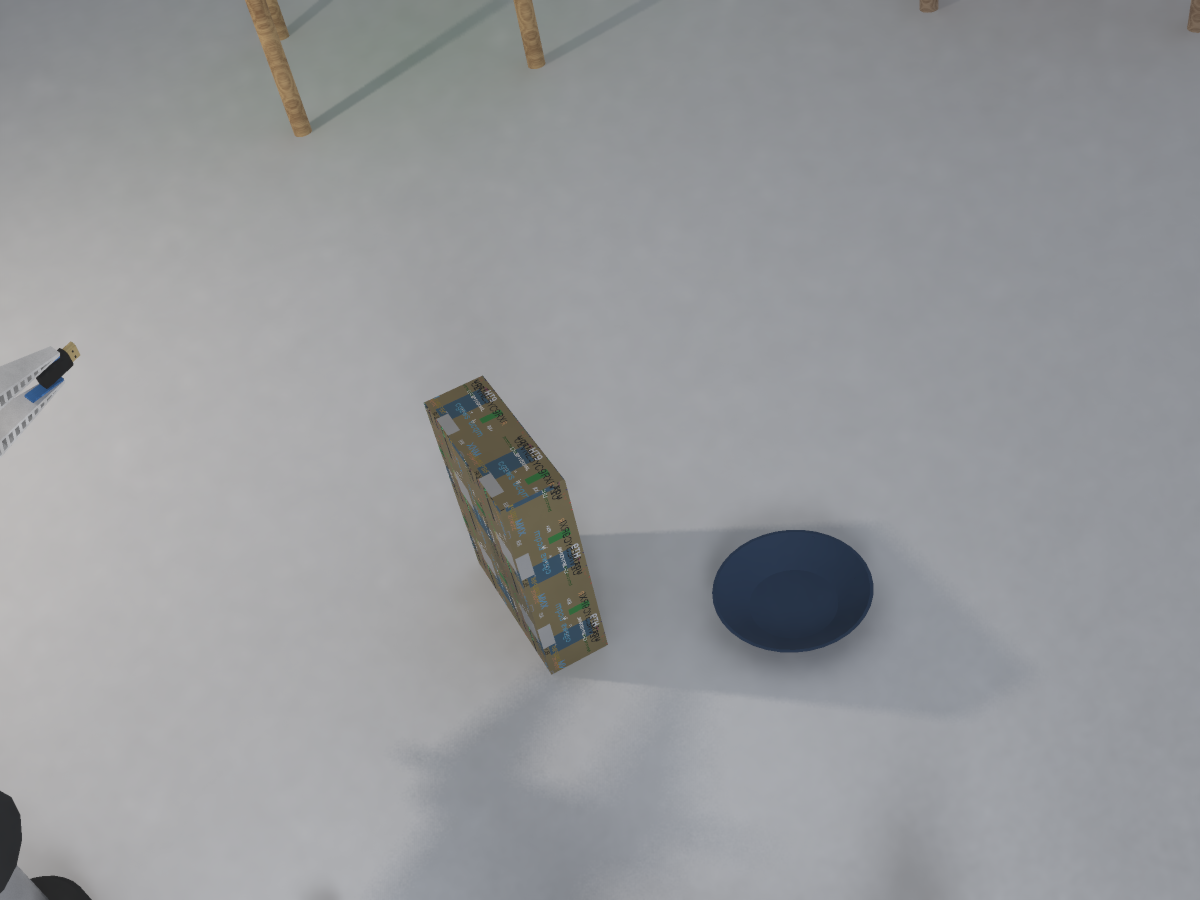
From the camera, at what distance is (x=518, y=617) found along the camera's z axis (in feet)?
3.906

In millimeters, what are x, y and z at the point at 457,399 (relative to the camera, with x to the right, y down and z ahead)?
(-124, -44, 1128)

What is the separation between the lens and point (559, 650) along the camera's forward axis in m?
1.146

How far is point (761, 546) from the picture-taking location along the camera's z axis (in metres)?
1.203

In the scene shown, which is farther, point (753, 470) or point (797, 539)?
point (753, 470)

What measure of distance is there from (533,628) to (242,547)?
1.262 ft

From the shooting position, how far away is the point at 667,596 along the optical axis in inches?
47.43

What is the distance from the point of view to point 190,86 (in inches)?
86.70

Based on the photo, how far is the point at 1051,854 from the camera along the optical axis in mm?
961

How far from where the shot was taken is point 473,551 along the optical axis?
1.289 meters

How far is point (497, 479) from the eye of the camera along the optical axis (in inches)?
41.14

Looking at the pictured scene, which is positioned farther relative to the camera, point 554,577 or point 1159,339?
point 1159,339

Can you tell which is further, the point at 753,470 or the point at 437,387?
the point at 437,387

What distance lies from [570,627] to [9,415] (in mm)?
495

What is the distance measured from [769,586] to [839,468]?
0.168 m

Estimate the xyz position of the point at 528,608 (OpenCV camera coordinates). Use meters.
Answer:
(-0.061, 0.136, 1.109)

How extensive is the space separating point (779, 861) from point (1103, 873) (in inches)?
9.24
